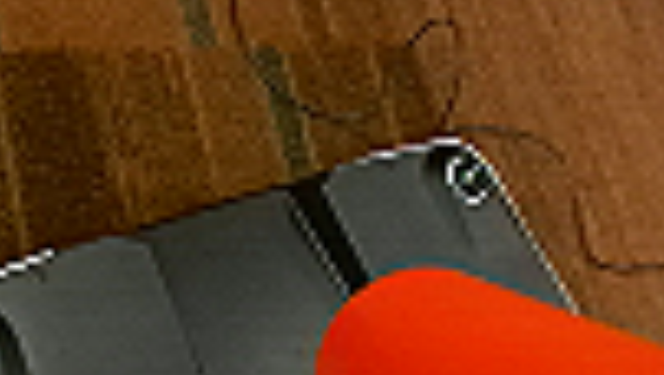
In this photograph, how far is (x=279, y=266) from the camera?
57.4 cm

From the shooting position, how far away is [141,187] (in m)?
0.789

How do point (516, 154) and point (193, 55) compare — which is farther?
point (516, 154)

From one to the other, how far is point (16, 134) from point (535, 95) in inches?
40.65

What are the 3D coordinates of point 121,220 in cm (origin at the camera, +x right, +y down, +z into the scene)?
(-27.8, 4.3, 75.9)

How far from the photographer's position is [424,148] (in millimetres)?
702

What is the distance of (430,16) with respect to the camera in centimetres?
123.7

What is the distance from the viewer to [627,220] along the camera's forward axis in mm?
1351

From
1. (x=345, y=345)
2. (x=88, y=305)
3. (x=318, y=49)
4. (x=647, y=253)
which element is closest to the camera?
(x=345, y=345)

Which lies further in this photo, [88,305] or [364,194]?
[364,194]

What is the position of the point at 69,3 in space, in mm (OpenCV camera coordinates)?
(-377, -266, 822)

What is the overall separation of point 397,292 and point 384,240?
44.8 cm

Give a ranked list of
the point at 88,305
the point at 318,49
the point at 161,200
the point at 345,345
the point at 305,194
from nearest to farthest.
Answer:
the point at 345,345 < the point at 88,305 < the point at 305,194 < the point at 161,200 < the point at 318,49

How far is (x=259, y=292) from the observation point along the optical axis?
554 millimetres

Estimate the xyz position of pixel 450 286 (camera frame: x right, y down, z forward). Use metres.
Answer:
(0.033, 0.029, 0.178)

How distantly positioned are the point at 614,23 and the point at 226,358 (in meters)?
1.437

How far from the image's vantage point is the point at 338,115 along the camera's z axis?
102.2 cm

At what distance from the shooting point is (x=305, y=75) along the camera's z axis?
1.013 m

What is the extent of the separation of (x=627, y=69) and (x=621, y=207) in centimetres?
39.3

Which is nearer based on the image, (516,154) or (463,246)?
(463,246)

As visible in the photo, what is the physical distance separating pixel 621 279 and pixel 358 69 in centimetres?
68.1

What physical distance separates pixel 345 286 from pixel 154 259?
199 mm

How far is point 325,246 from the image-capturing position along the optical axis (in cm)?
60.5
